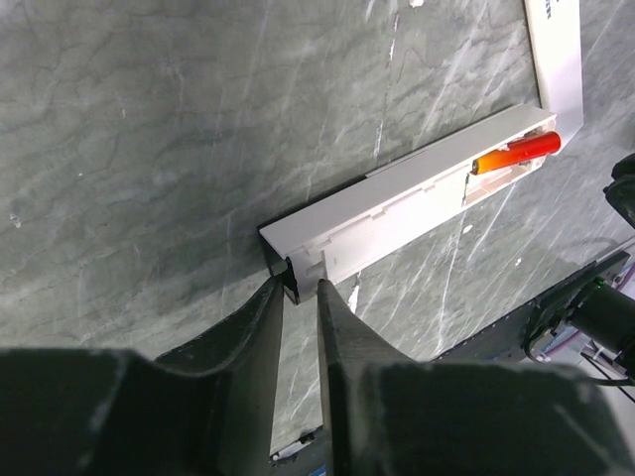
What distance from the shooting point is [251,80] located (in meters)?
0.117

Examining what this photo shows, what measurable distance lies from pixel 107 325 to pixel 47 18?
0.093m

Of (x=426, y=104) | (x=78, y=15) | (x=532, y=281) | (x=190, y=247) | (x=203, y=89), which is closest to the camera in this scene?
(x=78, y=15)

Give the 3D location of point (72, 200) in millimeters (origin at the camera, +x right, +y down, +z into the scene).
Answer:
(-67, -11, 107)

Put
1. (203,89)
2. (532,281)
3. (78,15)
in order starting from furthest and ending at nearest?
(532,281), (203,89), (78,15)

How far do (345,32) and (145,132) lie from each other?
7.1 centimetres

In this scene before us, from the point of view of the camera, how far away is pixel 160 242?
12.8 cm

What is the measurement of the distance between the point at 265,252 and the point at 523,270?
267 mm

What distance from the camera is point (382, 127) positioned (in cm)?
15.6

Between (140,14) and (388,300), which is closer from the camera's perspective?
(140,14)

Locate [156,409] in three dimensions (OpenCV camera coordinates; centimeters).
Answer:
(-1.6, 1.7, 3.8)

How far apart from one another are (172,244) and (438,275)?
17.5 cm

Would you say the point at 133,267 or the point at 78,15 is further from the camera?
the point at 133,267

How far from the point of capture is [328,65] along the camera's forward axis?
0.422 ft

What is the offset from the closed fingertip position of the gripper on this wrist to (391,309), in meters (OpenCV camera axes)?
(0.052, 0.025, 0.090)

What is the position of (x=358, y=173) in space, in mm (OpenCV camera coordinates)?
(18, -28, 162)

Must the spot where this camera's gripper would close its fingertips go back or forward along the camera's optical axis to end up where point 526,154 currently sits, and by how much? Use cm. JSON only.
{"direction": "forward", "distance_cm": 2.4}

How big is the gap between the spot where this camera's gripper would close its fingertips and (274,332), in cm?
3.9

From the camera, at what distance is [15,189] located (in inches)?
3.85

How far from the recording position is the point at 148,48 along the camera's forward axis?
0.321 feet

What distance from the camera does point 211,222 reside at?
0.135 meters

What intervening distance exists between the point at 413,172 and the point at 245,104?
0.245 feet

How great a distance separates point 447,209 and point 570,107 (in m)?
0.123

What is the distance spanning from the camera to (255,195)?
0.140 meters

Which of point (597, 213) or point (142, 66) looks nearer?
point (142, 66)

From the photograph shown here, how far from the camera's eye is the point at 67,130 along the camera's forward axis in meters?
0.097

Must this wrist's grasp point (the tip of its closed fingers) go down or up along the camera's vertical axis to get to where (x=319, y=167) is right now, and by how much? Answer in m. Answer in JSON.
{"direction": "up", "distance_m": 0.046}
